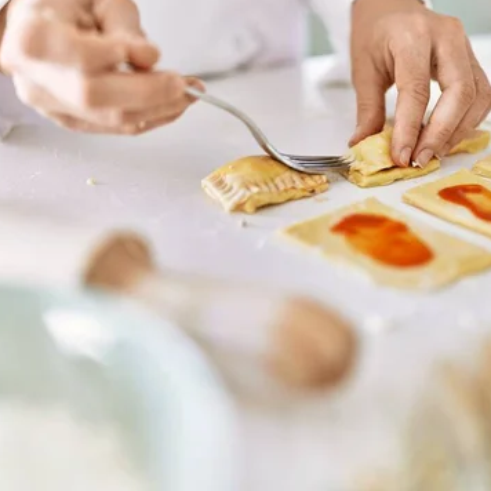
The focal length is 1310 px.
| depth of the square pastry dough near column 391, row 246 | 700 mm |
| the metal fork camera distance | 782 mm |
| deeper object, the surface at column 116, row 108 vs the surface at column 311, row 177 | the surface at column 311, row 177 |
| closer: the surface at column 250, row 171 or the surface at column 188, row 31 | the surface at column 250, row 171 |
| the square pastry dough near column 391, row 246 ↔ the metal fork near column 269, row 148 distance | 121 mm |
